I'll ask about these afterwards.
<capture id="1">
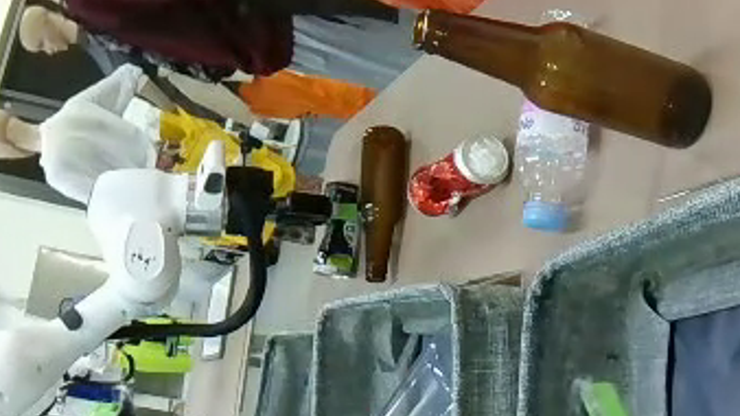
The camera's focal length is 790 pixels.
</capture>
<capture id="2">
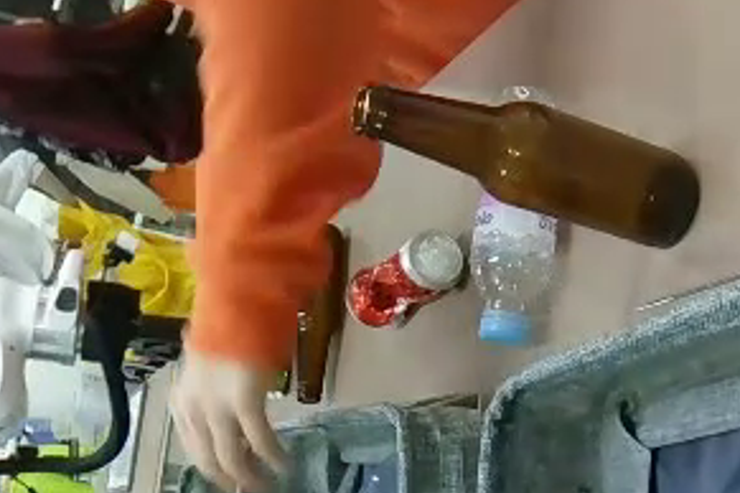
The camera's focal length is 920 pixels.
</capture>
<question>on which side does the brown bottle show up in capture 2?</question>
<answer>right</answer>
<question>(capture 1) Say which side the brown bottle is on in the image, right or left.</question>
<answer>right</answer>
